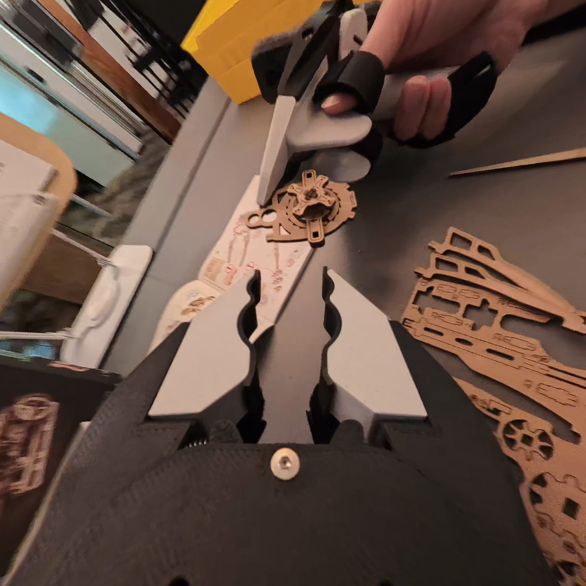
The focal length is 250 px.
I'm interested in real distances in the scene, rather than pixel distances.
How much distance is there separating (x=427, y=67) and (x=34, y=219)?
404 mm

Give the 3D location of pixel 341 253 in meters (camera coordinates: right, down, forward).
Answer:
(0.041, -0.033, 0.205)

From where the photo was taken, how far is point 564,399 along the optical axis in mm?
109

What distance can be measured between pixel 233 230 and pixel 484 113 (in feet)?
0.826

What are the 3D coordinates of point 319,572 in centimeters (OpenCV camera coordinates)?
(0.4, 4.3, 3.8)

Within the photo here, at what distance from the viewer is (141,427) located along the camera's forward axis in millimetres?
61

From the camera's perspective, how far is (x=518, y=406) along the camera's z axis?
0.118 m

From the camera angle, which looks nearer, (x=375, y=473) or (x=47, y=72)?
(x=375, y=473)

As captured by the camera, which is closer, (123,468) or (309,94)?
(123,468)

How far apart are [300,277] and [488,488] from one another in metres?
0.181

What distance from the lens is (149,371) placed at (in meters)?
0.075

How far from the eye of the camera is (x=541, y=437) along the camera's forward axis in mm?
110

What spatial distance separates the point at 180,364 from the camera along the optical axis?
0.077 metres

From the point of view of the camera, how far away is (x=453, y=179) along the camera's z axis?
0.583 feet

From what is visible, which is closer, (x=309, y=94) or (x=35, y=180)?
(x=309, y=94)

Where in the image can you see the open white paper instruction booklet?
[249, 266]

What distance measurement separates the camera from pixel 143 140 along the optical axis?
375.2 centimetres

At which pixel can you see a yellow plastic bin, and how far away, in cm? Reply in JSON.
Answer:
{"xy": [228, 63], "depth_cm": 36.4}

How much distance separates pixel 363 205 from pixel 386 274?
0.234 feet

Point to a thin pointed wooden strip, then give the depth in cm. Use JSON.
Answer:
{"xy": [523, 164], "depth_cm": 15.3}
